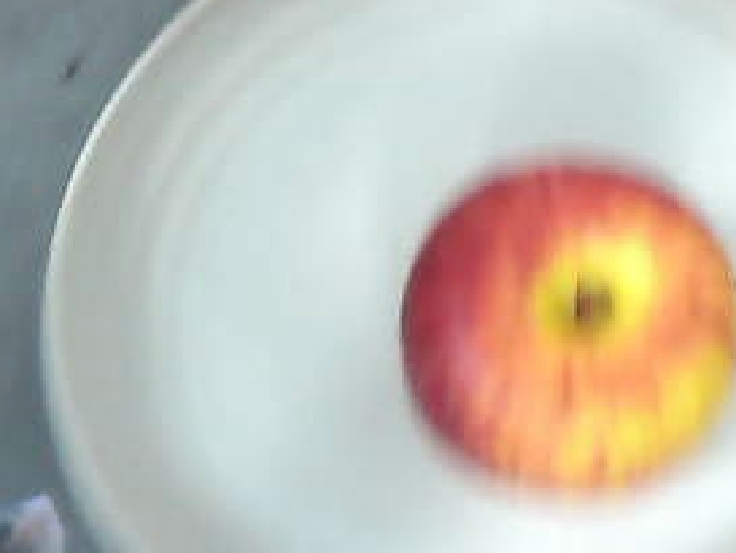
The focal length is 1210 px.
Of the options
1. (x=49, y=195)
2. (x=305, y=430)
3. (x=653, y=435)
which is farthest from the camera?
(x=49, y=195)

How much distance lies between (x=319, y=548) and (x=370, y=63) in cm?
12.3

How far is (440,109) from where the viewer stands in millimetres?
309

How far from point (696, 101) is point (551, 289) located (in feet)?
0.327

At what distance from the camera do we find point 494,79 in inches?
12.16

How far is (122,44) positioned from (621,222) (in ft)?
0.526

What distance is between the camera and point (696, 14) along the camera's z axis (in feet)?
0.942

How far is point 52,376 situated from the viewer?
0.284m

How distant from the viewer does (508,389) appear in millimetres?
217

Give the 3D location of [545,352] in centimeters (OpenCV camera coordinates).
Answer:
(3.2, 1.4, 21.6)

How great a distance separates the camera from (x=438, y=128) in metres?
0.308

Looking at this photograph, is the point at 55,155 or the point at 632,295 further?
the point at 55,155

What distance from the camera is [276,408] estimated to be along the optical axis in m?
0.290

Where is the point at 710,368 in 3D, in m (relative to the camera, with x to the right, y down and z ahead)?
(0.062, 0.017, 0.217)

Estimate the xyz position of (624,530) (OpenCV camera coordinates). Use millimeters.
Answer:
(58, 58, 270)

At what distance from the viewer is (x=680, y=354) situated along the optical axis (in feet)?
0.709

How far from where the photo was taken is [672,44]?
0.295 metres

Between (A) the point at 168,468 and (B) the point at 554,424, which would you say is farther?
(A) the point at 168,468

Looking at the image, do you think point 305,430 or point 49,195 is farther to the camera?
point 49,195

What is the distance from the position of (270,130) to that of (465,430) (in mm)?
114

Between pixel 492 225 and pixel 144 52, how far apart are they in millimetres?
139

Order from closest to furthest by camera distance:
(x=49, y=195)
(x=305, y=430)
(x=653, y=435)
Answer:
(x=653, y=435) → (x=305, y=430) → (x=49, y=195)
